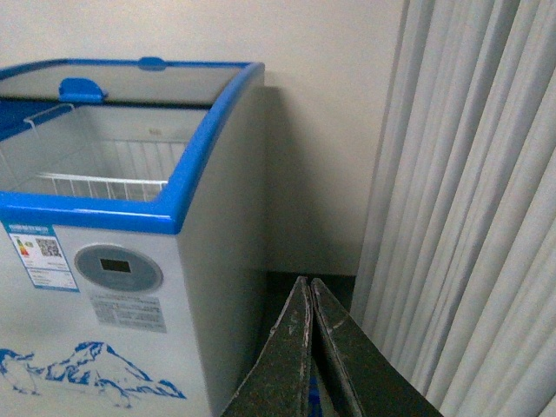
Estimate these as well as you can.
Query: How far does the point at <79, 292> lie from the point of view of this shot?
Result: 17.5 inches.
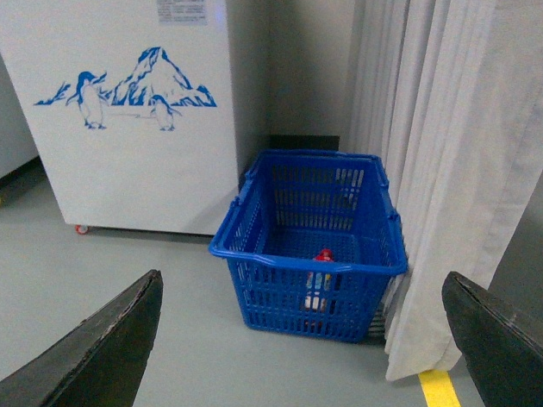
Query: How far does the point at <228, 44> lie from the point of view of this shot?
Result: 26.0 inches.
